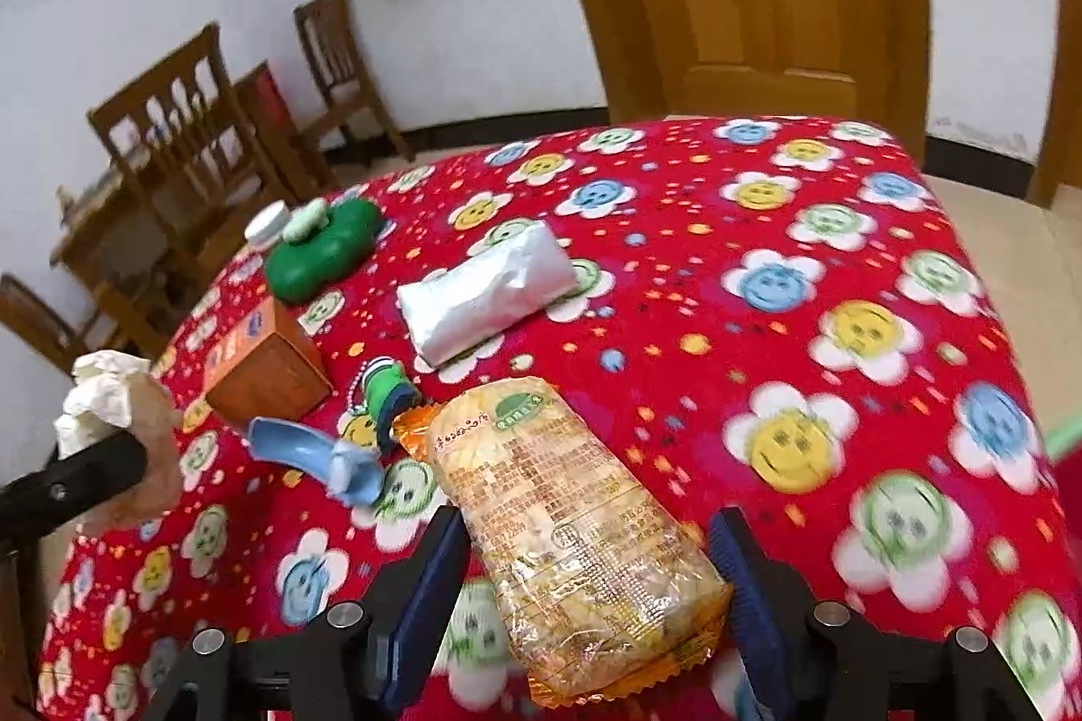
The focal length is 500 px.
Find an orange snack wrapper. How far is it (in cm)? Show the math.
Location: (572, 529)
Endpoints: (487, 573), (650, 494)
Size in the image = √((650 - 487)² + (573 - 494)²) = 181 px
Real size ≈ 4.0 cm
Depth = focal length × real size / size in the image = 500 × 4.0 / 181 = 11.0 cm
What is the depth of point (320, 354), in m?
0.235
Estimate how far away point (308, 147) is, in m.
1.457
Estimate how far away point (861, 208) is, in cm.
20.4
